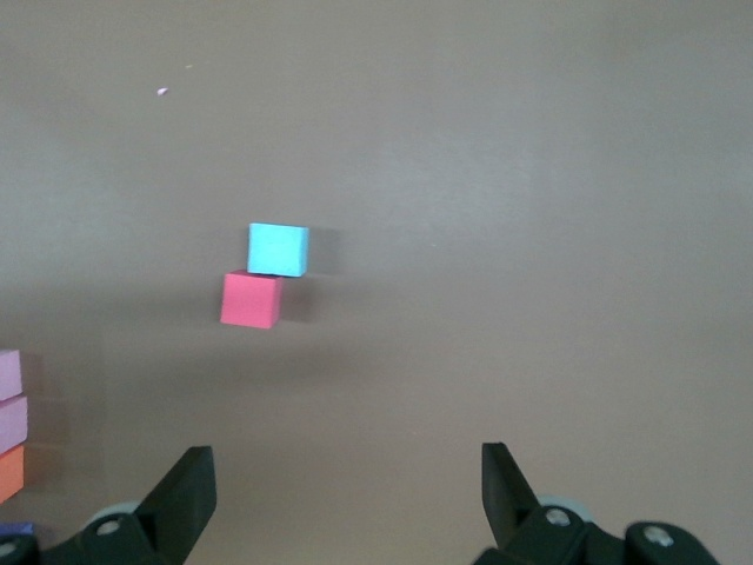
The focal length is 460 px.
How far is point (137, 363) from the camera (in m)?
0.608
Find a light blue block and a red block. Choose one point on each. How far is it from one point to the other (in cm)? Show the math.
Light blue block: pixel (278, 247), depth ~ 53.5 cm
Red block: pixel (250, 294), depth ~ 54.0 cm
Offset in the image plane ~ 6.5 cm
Depth offset = 54.0 - 53.5 = 0.5 cm
Straight-line distance = sqrt(offset in the image plane**2 + depth offset**2) = sqrt(6.5**2 + 0.5**2) = 6.5 cm
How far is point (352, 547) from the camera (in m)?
0.641
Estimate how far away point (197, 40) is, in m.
0.561
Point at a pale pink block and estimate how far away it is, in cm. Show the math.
Pixel: (12, 385)
Edge pixels: (11, 350), (11, 397)
Apparent size = 397 - 350 = 47 px
Real size ~ 6.1 cm
Depth = focal length * real size / apparent size = 460 * 6.1 / 47 = 59.7 cm
